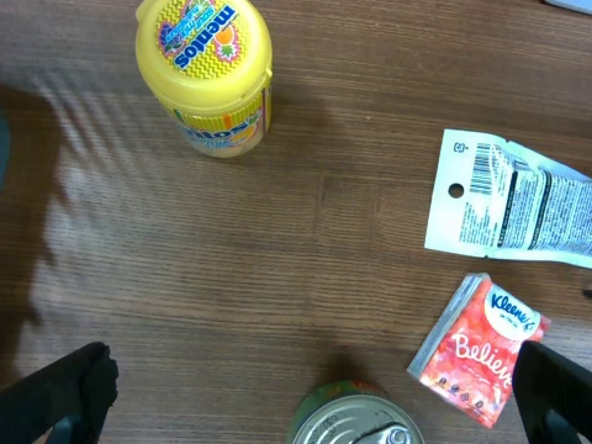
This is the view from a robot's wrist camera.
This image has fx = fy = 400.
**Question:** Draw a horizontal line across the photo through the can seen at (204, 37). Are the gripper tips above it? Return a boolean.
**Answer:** false

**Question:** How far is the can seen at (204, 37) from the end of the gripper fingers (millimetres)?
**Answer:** ~134 mm

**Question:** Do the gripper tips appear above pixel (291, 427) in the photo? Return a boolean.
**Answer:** true

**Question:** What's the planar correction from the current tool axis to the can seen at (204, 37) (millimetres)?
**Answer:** left 44 mm, up 69 mm

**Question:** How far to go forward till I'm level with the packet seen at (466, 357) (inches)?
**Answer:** ~3.8 in

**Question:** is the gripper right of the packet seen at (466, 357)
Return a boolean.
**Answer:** false

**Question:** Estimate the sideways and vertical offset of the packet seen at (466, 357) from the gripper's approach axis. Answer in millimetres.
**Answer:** right 85 mm, down 93 mm

